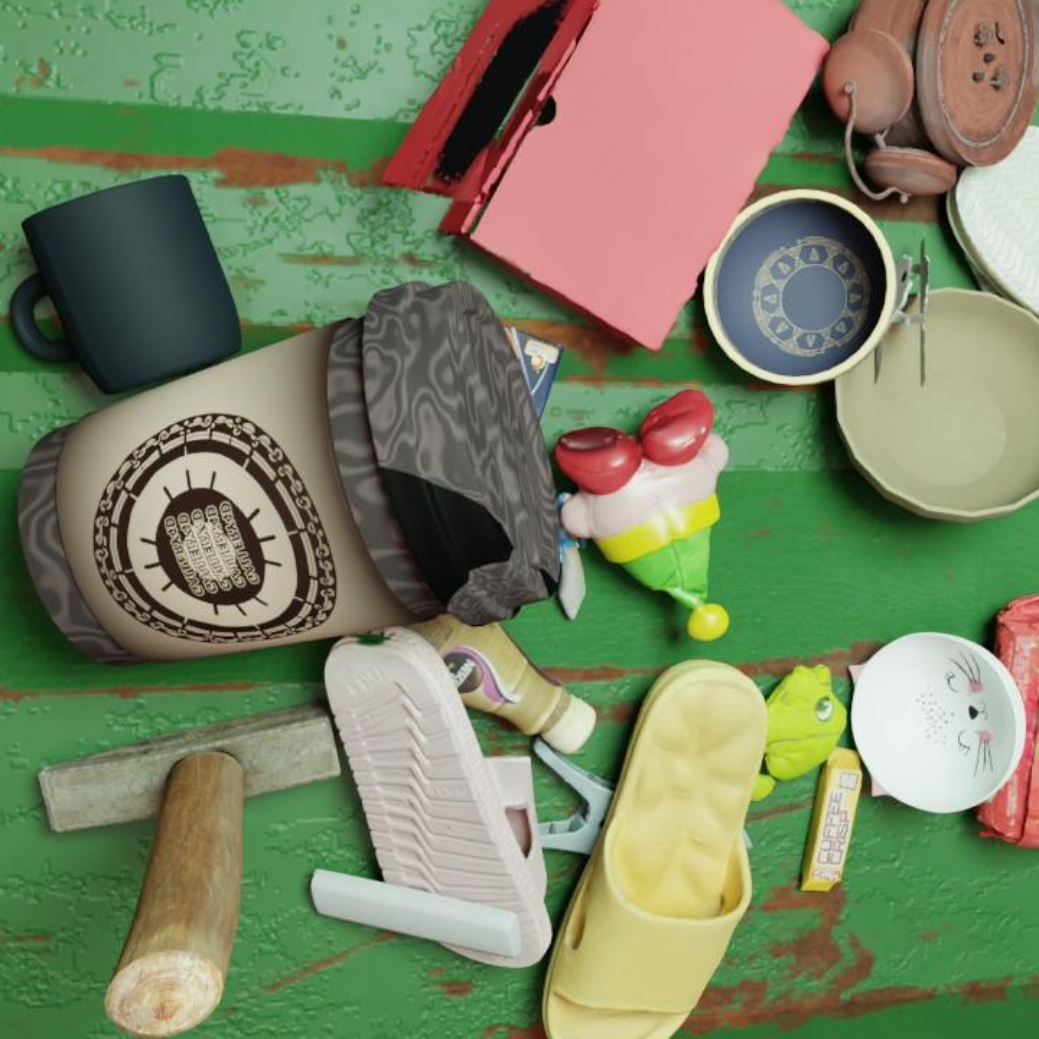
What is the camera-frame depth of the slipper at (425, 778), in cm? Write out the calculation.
Edge pixels: (395, 628), (500, 966)
Physical span parallel to the image plane ~ 20.7 cm
Apparent span = sqrt((500 - 395)**2 + (966 - 628)**2) = 354 px
Focal length ~ 1320 px
Depth = focal length * physical span / apparent span = 1320 * 20.7 / 354 = 77.2 cm
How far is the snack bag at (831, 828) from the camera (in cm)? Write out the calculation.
Edge pixels: (848, 748), (814, 891)
Physical span parallel to the image plane ~ 9.8 cm
Apparent span = sqrt((848 - 814)**2 + (891 - 748)**2) = 147 px
Depth = focal length * physical span / apparent span = 1320 * 9.8 / 147 = 88.0 cm
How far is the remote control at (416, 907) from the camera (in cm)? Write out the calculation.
Edge pixels: (309, 888), (521, 937)
Physical span parallel to the image plane ~ 12.7 cm
Apparent span = sqrt((521 - 309)**2 + (937 - 888)**2) = 218 px
Depth = focal length * physical span / apparent span = 1320 * 12.7 / 218 = 76.9 cm
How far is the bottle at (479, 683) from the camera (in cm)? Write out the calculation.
Edge pixels: (427, 621), (576, 751)
Physical span parallel to the image plane ~ 11.7 cm
Apparent span = sqrt((576 - 427)**2 + (751 - 621)**2) = 198 px
Depth = focal length * physical span / apparent span = 1320 * 11.7 / 198 = 78.0 cm
